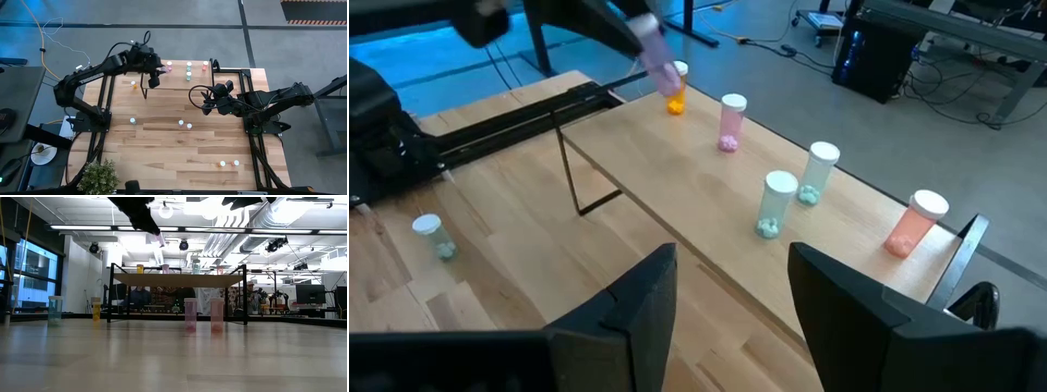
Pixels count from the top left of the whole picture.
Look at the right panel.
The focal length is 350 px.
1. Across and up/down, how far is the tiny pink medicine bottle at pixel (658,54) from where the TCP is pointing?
left: 0.050 m and up: 0.063 m
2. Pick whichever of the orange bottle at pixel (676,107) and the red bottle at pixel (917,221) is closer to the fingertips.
the red bottle
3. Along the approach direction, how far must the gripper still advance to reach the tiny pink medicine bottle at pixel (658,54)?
0.214 m
